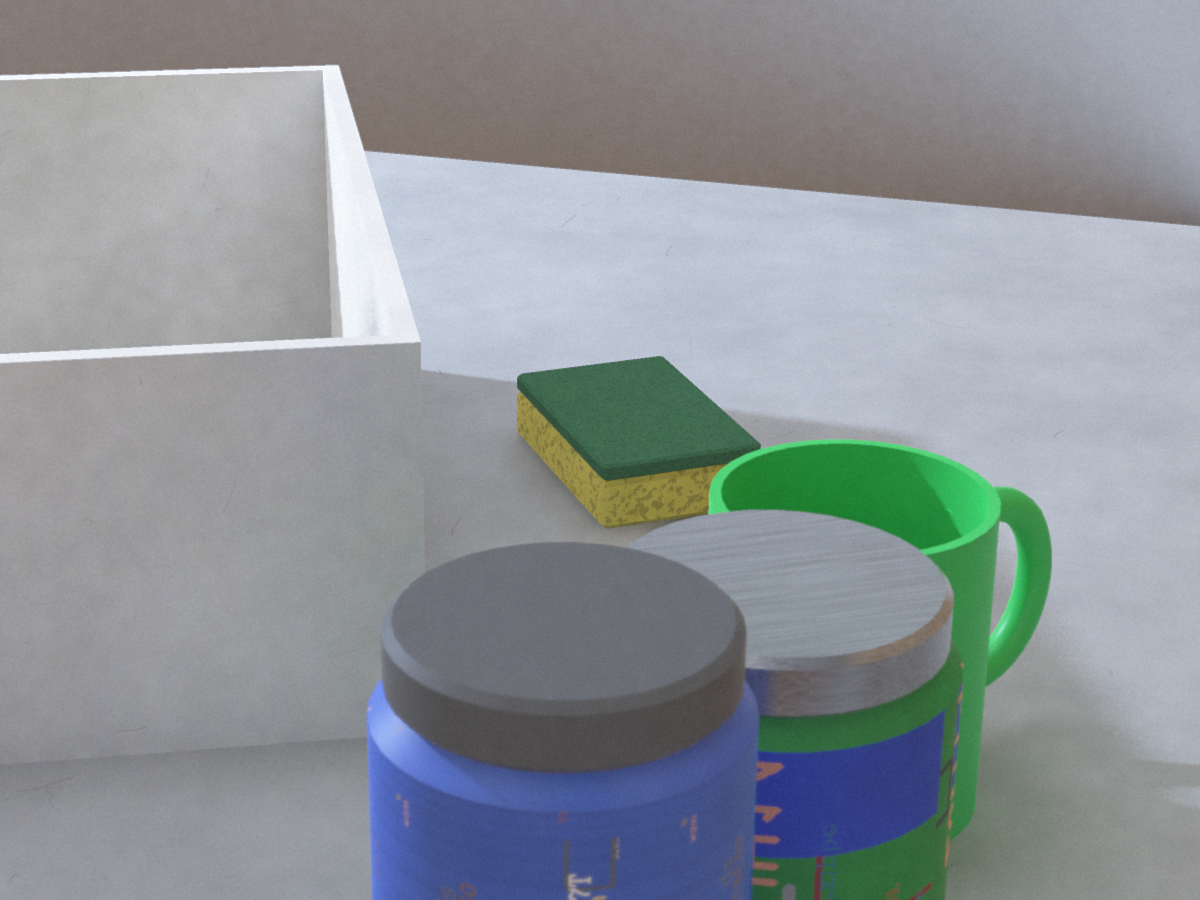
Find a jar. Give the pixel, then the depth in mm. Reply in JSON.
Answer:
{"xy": [562, 732], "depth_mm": 430}

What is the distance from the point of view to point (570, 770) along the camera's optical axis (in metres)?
0.433

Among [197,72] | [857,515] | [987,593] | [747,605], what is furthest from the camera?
[197,72]

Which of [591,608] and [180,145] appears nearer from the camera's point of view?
[591,608]

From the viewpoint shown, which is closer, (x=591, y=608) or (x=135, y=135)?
(x=591, y=608)

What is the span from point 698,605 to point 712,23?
3.325m

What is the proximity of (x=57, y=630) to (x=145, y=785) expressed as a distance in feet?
0.161

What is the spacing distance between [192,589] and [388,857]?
22.4 cm

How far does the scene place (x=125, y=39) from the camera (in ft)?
11.300

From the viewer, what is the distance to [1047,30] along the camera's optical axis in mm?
3900

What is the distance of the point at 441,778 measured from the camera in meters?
0.440

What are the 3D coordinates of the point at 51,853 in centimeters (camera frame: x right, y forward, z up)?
(-14.4, 63.7, -10.6)

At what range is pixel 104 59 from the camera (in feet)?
11.304

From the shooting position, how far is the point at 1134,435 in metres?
0.907

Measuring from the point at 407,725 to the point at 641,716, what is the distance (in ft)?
0.148

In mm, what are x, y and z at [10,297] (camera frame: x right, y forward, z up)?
(-226, 929, 58)

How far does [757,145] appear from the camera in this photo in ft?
12.524

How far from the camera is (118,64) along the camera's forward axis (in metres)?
3.455
